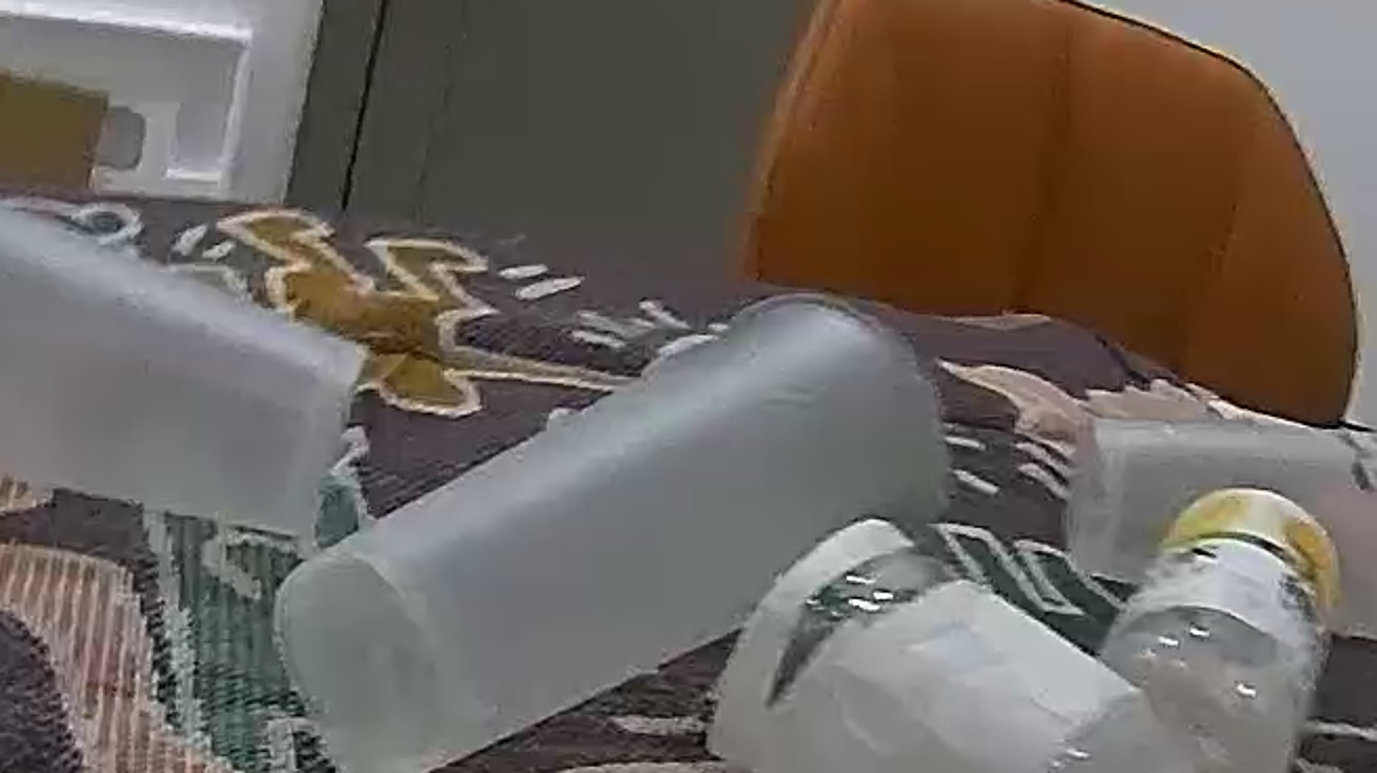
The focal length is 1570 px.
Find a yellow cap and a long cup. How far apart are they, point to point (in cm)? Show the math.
Yellow cap: at (1227, 518), depth ≈ 44.2 cm
Long cup: at (621, 537), depth ≈ 35.9 cm
Offset in the image plane ≈ 18.8 cm
Depth offset = 44.2 − 35.9 = 8.3 cm
Straight-line distance = √(offset in the image plane² + depth offset²) = √(18.8² + 8.3²) = 20.6 cm
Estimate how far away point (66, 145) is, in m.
1.688
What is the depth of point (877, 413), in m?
0.411
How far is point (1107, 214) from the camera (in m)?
0.988
